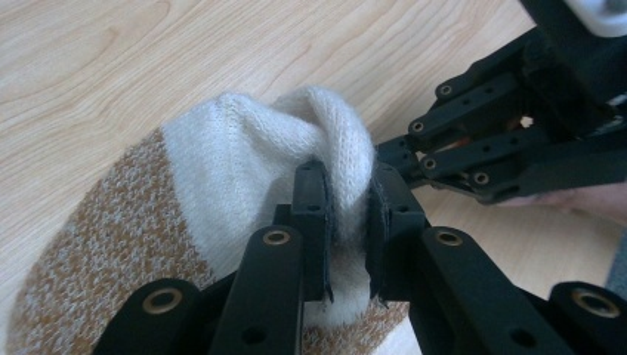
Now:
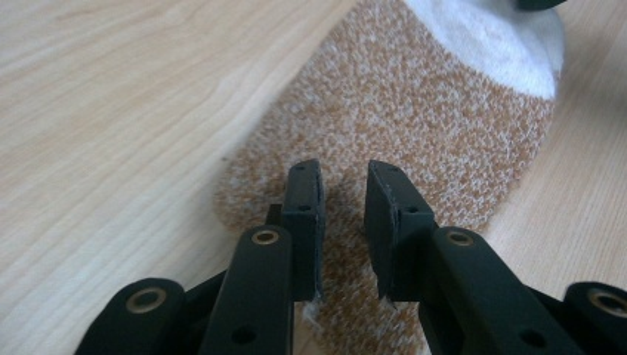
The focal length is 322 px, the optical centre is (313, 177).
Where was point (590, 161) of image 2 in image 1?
[513, 264]
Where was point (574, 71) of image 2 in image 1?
hidden
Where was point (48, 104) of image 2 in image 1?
out of view
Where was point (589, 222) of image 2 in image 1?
hidden
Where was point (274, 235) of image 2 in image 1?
on the gripper
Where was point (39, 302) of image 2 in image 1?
out of view
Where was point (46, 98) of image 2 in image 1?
out of view
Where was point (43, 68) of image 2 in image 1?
out of view
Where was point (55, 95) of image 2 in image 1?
out of view
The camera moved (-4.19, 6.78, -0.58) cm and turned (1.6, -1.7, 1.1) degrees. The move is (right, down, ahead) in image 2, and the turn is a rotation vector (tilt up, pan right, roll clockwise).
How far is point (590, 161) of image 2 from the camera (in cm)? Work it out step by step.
Same point in image 1: (513, 264)
Lens distortion: small
Without the rotation = (513, 264) rotated by (-1.6, 1.7, -1.1) degrees = (530, 271)
Disparity in y = 271 - 161 = 110 px
Pixels from centre = 271 - 177 = 94 px
Depth = (focal length * move down - pixels from centre * move ahead) / disparity = (322 * 6.78 - 94 * (-0.58)) / 110 = (2183.16 - (-54.52)) / 110 = 2237.68 / 110 = 20.3 cm
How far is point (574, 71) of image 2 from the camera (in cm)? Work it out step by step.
Same point in image 1: hidden, so can't triangulate
Estimated depth ~ 23.1 cm
